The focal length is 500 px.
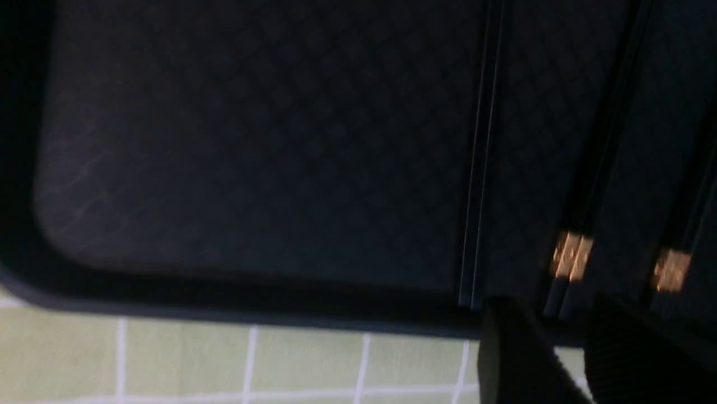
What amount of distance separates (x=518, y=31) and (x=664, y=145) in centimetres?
9.8

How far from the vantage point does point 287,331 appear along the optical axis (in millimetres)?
219

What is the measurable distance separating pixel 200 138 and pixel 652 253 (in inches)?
8.83

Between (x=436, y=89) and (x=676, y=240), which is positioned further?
(x=676, y=240)

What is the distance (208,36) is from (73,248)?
92mm

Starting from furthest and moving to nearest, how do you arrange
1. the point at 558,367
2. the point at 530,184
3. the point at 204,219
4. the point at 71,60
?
1. the point at 530,184
2. the point at 204,219
3. the point at 71,60
4. the point at 558,367

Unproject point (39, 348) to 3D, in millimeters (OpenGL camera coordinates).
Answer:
(-122, -53, -192)

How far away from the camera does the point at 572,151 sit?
231 millimetres

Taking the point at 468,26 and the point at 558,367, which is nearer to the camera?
the point at 558,367

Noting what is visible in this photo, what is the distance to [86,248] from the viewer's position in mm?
187

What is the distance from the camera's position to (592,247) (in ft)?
0.81

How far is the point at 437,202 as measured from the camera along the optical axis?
8.62 inches

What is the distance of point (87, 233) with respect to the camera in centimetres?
18.6

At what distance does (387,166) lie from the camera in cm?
21.0

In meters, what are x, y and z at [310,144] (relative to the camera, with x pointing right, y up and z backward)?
(-0.020, 0.025, -0.200)

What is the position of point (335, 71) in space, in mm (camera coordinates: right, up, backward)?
(-10, 53, -196)

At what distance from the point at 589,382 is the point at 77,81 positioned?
0.18 m

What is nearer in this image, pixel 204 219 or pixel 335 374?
pixel 204 219

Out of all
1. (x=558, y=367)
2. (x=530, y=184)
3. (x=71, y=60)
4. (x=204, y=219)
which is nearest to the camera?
(x=558, y=367)

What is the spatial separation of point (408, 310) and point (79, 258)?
0.442 ft

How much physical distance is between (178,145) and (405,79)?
91 mm

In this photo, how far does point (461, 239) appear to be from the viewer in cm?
22.7

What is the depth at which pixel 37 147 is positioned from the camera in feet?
0.57
